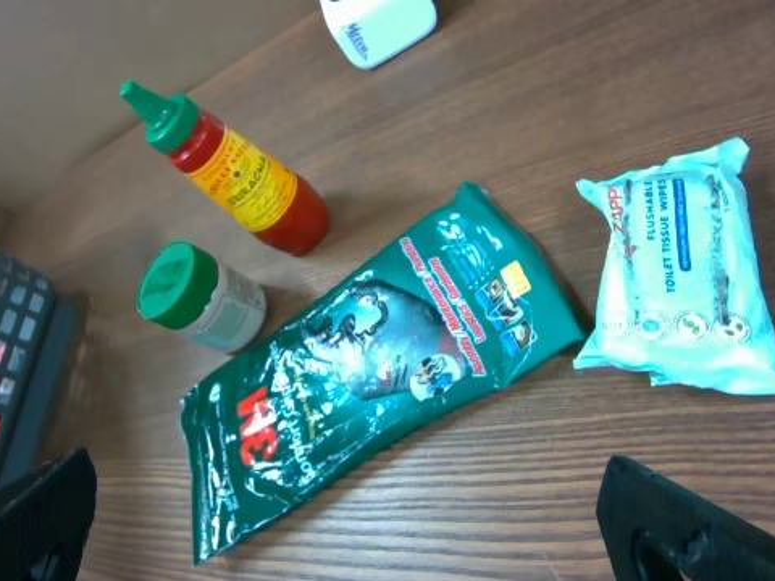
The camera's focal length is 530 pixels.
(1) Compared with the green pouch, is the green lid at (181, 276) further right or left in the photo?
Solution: left
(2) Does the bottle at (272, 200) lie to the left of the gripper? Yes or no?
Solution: yes
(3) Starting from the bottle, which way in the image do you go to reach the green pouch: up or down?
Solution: down
